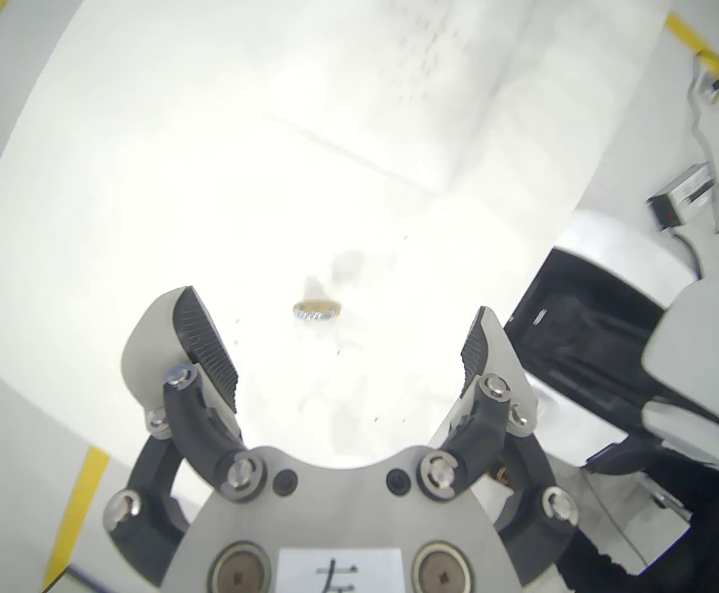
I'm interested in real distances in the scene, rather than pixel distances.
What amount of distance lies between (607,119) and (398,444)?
0.44 meters

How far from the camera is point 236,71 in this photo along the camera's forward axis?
258mm

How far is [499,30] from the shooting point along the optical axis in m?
0.26

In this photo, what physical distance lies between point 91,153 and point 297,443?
38.8 centimetres

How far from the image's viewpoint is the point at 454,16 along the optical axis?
10.08 inches

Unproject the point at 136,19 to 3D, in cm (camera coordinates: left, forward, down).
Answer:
(22.7, 24.9, -29.4)

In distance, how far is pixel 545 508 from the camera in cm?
6.2

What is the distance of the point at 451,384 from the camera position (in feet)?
0.99

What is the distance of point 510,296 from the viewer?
29.5 cm

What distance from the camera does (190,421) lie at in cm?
6.8

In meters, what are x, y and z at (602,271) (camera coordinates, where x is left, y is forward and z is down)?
(-0.600, 0.608, -0.060)

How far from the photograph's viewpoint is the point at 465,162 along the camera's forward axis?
10.84 inches

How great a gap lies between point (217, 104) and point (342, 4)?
16.2 centimetres

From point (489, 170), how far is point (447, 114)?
72 millimetres

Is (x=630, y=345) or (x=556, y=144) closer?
(x=556, y=144)

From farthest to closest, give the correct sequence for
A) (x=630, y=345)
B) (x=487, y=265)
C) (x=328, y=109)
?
(x=630, y=345), (x=487, y=265), (x=328, y=109)

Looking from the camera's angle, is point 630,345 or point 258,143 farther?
point 630,345
